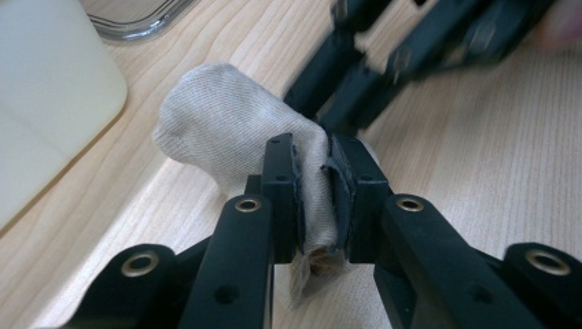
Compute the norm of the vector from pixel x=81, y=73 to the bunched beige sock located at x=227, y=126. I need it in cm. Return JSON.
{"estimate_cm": 9.0}
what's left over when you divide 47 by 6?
the remainder is 5, since 6 times 7 is 42.
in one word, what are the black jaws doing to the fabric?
gripping
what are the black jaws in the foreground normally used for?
gripping and holding things
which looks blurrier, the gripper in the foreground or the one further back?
the one further back
